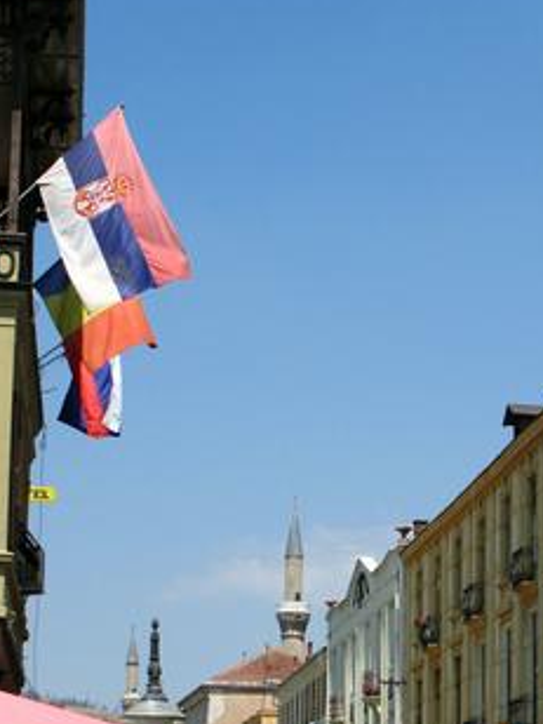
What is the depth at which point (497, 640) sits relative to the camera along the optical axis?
191ft

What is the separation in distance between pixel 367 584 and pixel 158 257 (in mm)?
53225

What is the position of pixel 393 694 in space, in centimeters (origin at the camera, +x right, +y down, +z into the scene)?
(399, 1089, 7375)

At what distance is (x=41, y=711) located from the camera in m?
14.7

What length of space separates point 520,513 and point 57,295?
29.4m

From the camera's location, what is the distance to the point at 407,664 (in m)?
71.1

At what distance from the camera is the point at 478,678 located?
60493 mm

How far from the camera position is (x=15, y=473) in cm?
3294

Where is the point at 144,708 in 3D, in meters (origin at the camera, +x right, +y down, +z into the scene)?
(-2.20, 5.99, 39.10)

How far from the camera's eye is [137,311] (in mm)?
27294

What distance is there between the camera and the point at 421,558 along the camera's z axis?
69.7 metres

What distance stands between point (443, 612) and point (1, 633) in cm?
3764

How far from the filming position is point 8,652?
2959 centimetres

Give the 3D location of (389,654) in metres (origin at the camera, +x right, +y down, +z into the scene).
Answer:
(3.88, 9.68, 74.65)

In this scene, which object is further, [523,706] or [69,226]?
[523,706]

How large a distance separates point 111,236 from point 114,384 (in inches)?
117

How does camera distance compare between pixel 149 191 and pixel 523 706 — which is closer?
pixel 149 191

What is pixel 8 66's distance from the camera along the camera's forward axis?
33.7 m

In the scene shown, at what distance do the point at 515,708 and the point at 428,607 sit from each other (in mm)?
13264

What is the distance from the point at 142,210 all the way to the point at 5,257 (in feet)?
11.8
